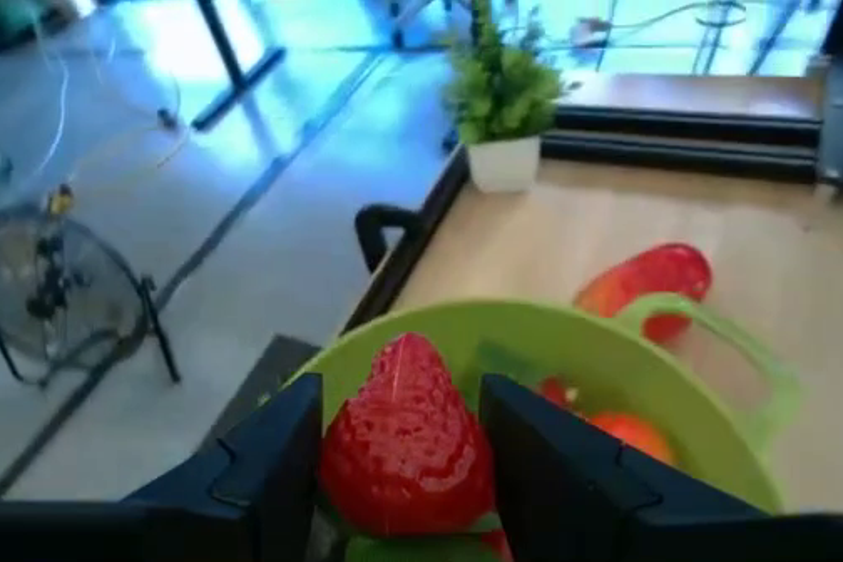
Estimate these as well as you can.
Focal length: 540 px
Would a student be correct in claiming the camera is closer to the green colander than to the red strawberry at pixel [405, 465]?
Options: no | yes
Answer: no
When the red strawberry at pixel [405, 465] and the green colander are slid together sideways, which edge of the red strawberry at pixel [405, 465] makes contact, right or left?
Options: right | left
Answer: right
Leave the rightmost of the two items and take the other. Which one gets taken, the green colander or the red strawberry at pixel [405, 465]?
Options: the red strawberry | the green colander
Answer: the red strawberry
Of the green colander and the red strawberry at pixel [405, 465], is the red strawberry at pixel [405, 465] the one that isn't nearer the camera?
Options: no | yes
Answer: no
